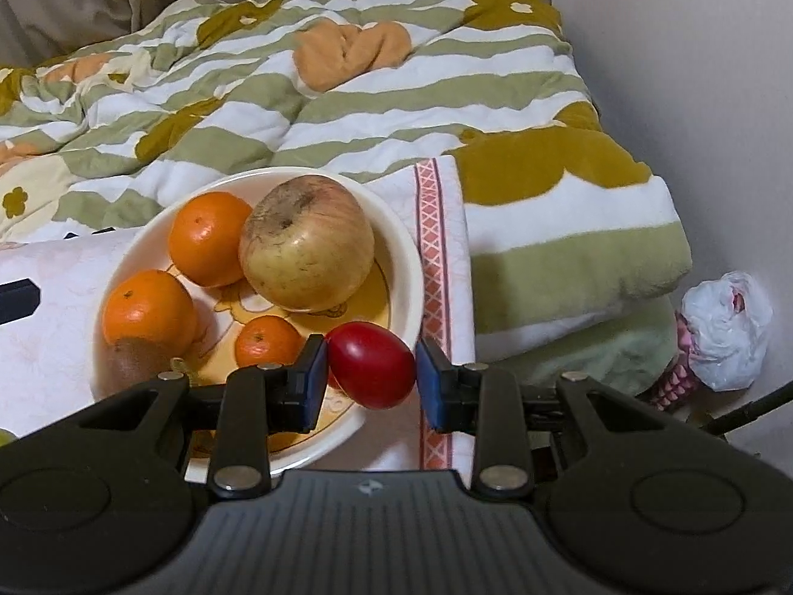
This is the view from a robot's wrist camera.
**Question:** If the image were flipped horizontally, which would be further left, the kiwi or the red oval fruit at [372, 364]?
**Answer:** the red oval fruit

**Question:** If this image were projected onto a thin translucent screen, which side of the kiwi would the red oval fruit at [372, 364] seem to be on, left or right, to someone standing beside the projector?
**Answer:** right

